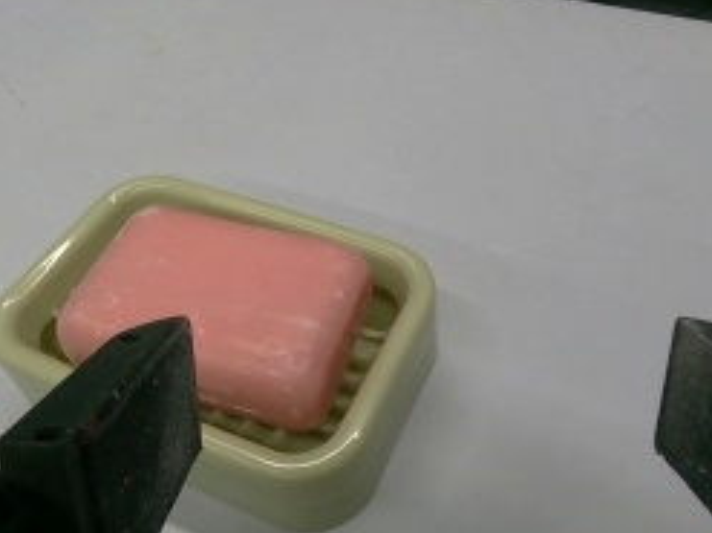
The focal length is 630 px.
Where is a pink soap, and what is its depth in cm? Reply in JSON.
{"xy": [229, 312], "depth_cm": 16.6}
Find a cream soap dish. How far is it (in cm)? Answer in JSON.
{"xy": [402, 312], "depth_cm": 18.2}
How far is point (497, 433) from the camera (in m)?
0.19
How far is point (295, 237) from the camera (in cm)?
18.3
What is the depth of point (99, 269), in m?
0.18
